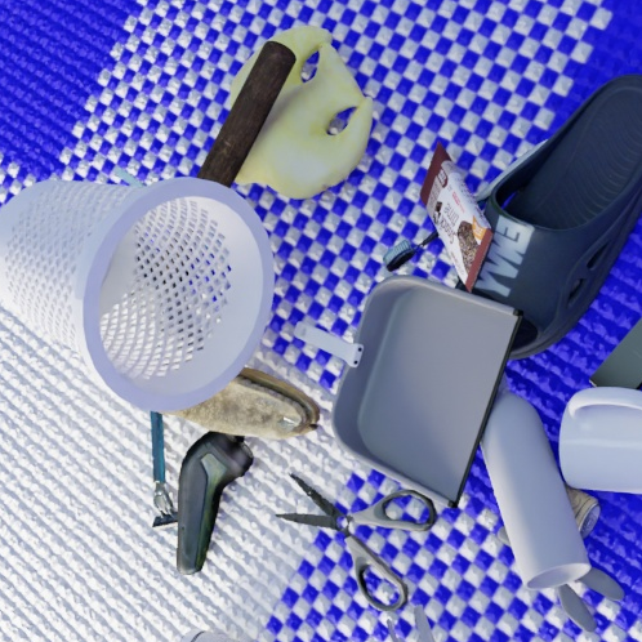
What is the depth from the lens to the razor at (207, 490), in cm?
111.4
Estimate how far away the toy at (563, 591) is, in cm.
94.8
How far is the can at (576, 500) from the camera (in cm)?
95.2
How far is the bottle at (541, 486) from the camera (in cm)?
92.2
